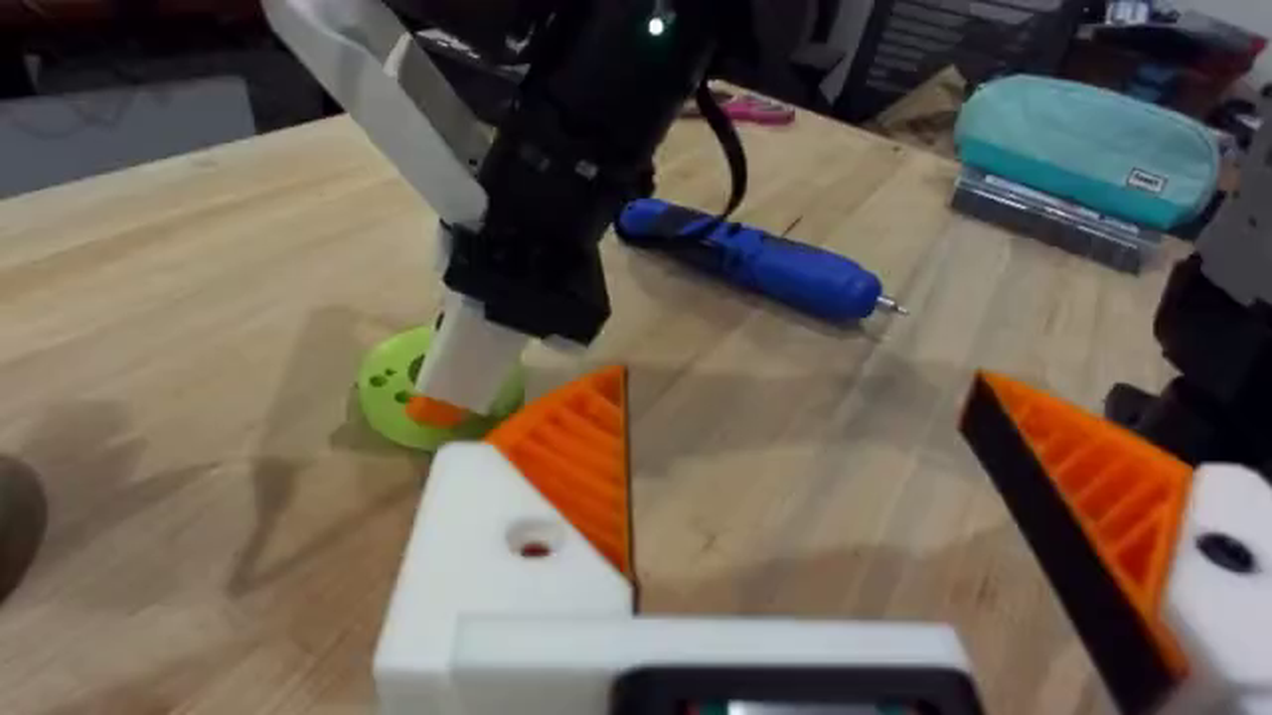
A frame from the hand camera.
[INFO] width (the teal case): 112 mm
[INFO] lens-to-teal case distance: 712 mm
